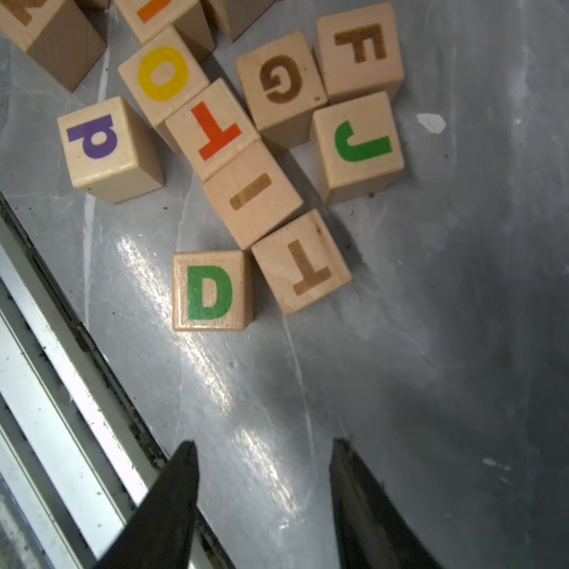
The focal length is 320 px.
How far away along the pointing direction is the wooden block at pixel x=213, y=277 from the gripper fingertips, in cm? 4.8 cm
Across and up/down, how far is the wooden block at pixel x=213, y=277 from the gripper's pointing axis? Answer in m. Left 0.017 m / up 0.032 m
